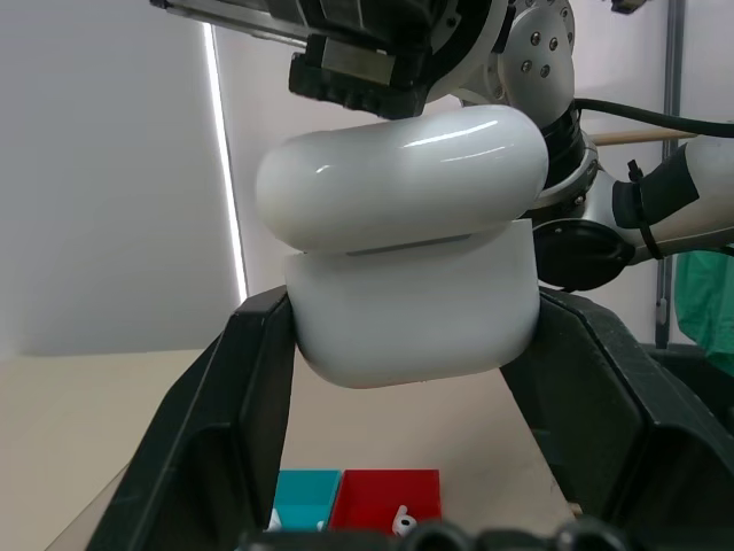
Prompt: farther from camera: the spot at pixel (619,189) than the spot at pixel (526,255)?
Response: Yes.

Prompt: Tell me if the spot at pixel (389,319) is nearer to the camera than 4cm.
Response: No.

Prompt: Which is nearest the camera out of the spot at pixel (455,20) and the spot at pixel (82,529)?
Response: The spot at pixel (455,20).

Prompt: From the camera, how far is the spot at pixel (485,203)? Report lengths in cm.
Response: About 7.7cm.

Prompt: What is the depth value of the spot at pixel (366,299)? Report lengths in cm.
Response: About 8.7cm.

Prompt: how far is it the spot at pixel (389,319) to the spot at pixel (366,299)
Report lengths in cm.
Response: About 0.6cm.

